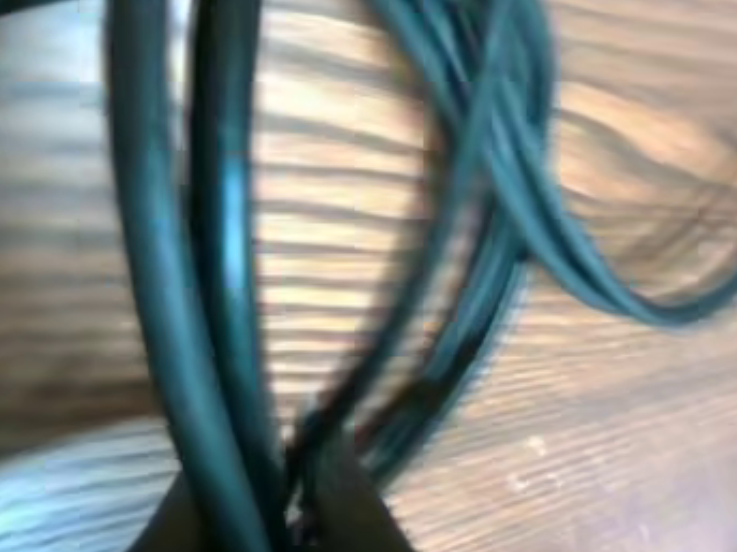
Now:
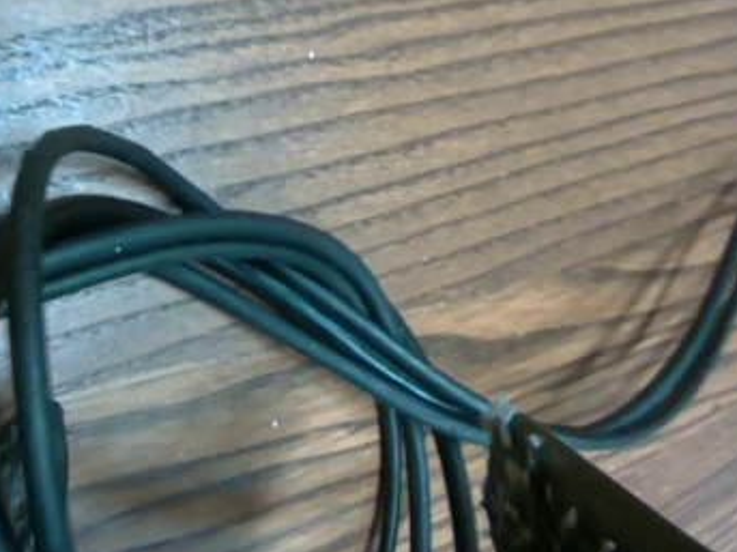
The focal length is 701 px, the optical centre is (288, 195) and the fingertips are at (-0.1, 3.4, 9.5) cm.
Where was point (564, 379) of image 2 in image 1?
[667, 221]
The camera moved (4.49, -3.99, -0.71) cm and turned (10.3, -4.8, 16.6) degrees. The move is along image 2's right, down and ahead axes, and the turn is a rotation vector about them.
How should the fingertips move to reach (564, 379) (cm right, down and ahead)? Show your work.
In image 1: (667, 221)
Lens distortion: small
Corrected for the turn = (667, 221) rotated by (-10.3, 4.8, -16.6) degrees = (760, 226)
Parallax in x = 760 - 564 = 196 px
Pixels from centre = 760 - 288 = 472 px
Depth = (focal length * move right - pixels from centre * move ahead) / parallax = (701 * 4.49 - 472 * (-0.71)) / 196 = (3147.49 - (-335.12)) / 196 = 3482.61 / 196 = 17.8 cm
Right of the camera = (x - centre x) * depth / focal length = (564 - 288) * 17.8 / 701 = 7.0 cm
Down from the camera = (y - centre y) * depth / focal length = (379 - 195) * 17.8 / 701 = 4.7 cm
From the fingertips = (right, down, depth) - fingertips = (7.0, 4.7, 17.8) - (-0.1, 3.4, 9.5) = (7.1, 1.3, 8.3) cm
Would the fingertips close on that exact spot? no
